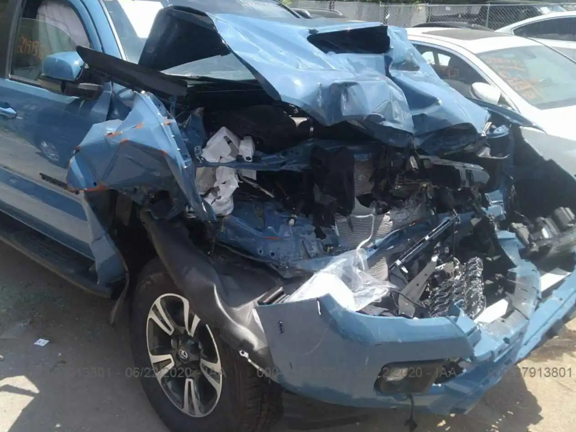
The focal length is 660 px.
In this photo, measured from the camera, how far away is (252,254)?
2821 mm

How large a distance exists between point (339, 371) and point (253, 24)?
1.56 m

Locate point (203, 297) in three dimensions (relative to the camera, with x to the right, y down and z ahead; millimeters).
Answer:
(-334, 322, 2597)

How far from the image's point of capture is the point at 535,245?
3511 mm

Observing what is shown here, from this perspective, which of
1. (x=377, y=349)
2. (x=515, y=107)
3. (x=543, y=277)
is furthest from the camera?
(x=515, y=107)

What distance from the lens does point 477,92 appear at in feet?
15.9

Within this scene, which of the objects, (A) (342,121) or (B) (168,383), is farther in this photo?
(B) (168,383)

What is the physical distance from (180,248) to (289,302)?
666 mm

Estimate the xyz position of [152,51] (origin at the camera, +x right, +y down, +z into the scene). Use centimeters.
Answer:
(-66, -80, 316)

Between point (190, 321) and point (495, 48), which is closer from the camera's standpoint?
point (190, 321)

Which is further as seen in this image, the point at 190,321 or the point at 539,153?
the point at 539,153

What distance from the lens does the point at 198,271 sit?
2.69m

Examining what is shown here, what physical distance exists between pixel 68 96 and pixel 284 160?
53.1 inches

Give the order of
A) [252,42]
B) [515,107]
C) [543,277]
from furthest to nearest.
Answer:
[515,107] → [543,277] → [252,42]

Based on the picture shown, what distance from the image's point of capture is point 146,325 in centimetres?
320

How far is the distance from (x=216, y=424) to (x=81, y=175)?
1244 mm

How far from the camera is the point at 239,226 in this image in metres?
2.82

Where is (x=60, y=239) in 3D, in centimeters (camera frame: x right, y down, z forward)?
(-134, 14, 380)

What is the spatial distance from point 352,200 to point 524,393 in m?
1.62

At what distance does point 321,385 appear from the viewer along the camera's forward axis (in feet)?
7.95

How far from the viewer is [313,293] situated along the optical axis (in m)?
2.51

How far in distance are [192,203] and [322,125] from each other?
32.0 inches

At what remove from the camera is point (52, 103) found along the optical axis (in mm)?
3529
